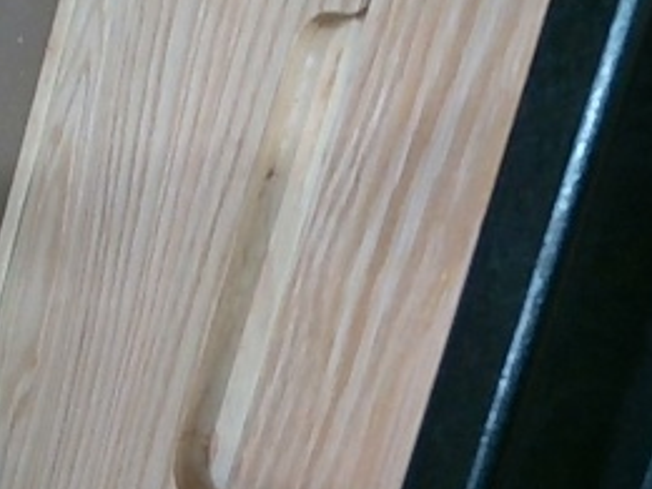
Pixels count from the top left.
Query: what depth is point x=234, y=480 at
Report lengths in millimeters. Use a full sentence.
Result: Point x=234, y=480 lies at roughly 214 millimeters from the camera.
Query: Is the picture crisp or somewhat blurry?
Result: Somewhat blurry
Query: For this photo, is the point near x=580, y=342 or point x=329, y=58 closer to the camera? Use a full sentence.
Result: Weighing the point near x=580, y=342 against point x=329, y=58 for camera distance, the nearer is the point near x=580, y=342.
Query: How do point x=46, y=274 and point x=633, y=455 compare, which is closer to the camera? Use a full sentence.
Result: Checking point x=46, y=274 against point x=633, y=455, the one with less depth is point x=633, y=455.
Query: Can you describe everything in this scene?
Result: A light wooden surface with clear grain lines fills most of the view, and a long groove with rounded ends is cut into it. On the right is a dark, nearly black area with a shiny, light-catching strip running along it. A small patch of plain greyish brown shows in the upper left corner.
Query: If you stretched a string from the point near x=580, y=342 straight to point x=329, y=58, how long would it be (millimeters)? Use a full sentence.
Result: The distance from the point near x=580, y=342 to point x=329, y=58 is 109 millimeters.
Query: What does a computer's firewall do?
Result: It monitors network traffic and blocks connections that its rules don't allow.
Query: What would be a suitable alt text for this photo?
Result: Close-up of pale, striped wood with a long recessed groove beside a black surface.
